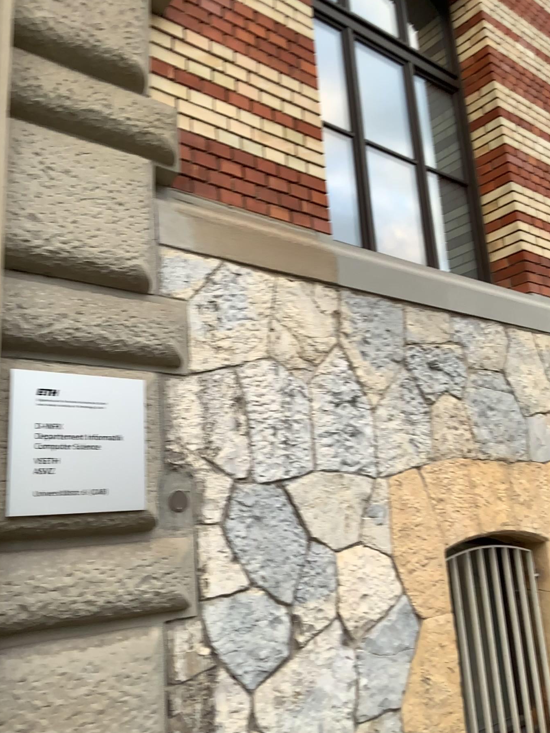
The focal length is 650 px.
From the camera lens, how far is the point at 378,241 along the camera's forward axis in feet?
13.0

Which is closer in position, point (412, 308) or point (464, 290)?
point (412, 308)

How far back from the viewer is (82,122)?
215 centimetres

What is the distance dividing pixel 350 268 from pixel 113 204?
1.19m

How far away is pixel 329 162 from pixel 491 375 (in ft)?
4.67

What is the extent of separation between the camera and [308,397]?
260cm

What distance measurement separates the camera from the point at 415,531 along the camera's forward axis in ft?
9.28

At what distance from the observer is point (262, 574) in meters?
2.28

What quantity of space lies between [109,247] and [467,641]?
2.35m

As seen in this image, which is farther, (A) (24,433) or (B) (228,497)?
(B) (228,497)

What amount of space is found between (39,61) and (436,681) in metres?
2.77

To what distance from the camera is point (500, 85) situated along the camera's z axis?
4.57 metres

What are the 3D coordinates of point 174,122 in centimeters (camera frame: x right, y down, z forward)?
(-38, -93, 244)

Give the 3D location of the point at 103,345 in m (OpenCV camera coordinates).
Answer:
(-0.54, -0.07, 2.03)

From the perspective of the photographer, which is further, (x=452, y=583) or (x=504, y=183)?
(x=504, y=183)

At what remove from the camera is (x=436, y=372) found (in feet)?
10.5

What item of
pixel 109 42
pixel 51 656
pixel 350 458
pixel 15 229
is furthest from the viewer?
pixel 350 458

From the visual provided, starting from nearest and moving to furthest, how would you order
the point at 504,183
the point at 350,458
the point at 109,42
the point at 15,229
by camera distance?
the point at 15,229
the point at 109,42
the point at 350,458
the point at 504,183

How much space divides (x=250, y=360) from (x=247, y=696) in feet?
3.77

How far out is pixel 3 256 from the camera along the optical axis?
1.86m

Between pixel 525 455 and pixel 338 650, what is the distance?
166 centimetres

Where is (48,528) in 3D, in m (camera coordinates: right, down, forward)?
(-0.63, 0.45, 1.79)

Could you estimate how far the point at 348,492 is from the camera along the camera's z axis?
2.63m
